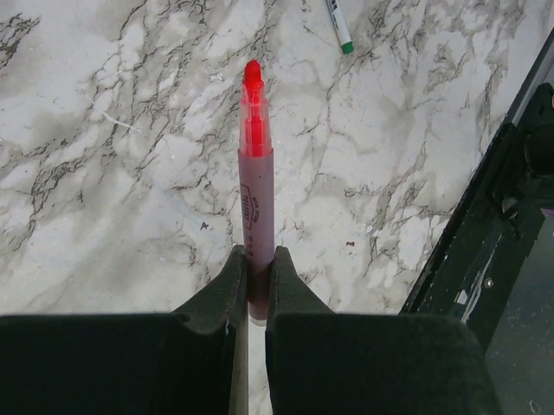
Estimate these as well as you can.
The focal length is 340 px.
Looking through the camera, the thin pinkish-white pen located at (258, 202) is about 0.109 metres away.
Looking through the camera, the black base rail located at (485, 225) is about 0.401 metres away.
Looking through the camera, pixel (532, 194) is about 0.437 metres away.
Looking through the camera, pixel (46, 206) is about 0.213 metres away.
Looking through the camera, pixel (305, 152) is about 0.296 metres away.
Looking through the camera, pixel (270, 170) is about 0.106 metres away.
